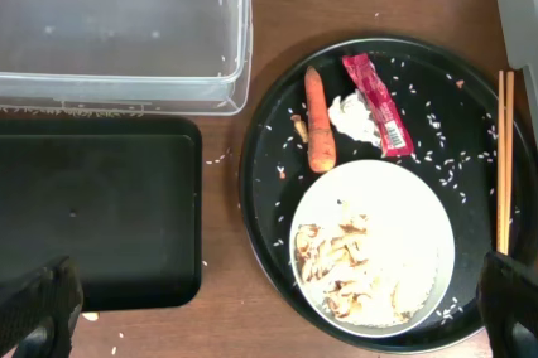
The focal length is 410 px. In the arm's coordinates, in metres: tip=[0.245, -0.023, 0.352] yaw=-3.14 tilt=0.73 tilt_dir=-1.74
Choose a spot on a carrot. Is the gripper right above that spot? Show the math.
Carrot: at (322, 141)
Going straight down, the gripper lands at: (231, 248)
Offset right in the picture ≈ 0.095 m
Offset up in the picture ≈ 0.116 m
Picture right, in the arm's axes = (cos(yaw), sin(yaw)) = (cos(-3.14), sin(-3.14)) = (-1.000, -0.002)
Picture up, in the arm's axes = (-sin(yaw), cos(yaw)) = (0.002, -1.000)
Move = offset right * picture right + offset up * picture up = 0.095 * (-1.000, -0.002) + 0.116 * (0.002, -1.000) = (-0.095, -0.116) m
Goal = tip + move = (0.245, -0.023) + (-0.095, -0.116) = (0.150, -0.139) m
Length of the move = sqrt((-0.095)^2 + (-0.116)^2) = 0.150 m
Lined up (within 0.02 m)? 0.150 >= 0.02, so no
